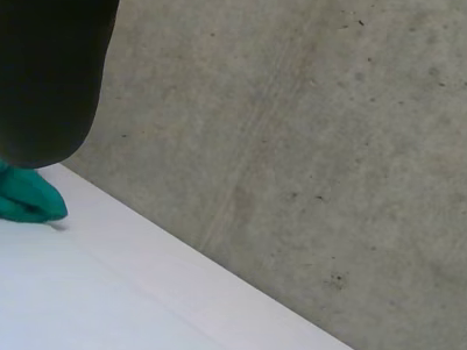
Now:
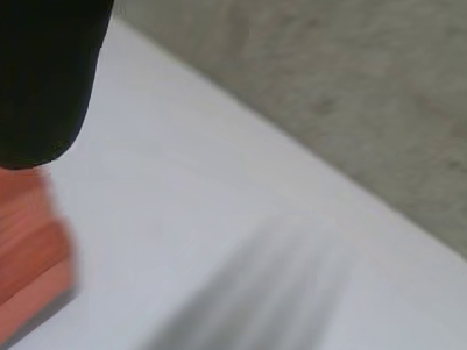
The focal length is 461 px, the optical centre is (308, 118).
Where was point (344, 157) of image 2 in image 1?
[363, 336]
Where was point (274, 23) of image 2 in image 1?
[279, 200]
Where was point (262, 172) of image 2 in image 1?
out of view
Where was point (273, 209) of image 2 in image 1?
out of view
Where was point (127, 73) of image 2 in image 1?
[135, 270]
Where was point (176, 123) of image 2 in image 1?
[189, 324]
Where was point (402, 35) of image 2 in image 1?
[408, 205]
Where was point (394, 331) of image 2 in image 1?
out of view
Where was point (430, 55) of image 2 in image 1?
[438, 222]
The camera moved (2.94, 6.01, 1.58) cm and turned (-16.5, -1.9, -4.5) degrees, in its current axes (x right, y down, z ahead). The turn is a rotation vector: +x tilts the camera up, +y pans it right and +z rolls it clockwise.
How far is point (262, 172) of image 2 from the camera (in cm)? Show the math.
In image 1: out of view, so can't triangulate
Depth by eye ≈ 56.1 cm
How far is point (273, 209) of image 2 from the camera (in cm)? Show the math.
In image 1: out of view, so can't triangulate
Depth by eye ≈ 49.9 cm
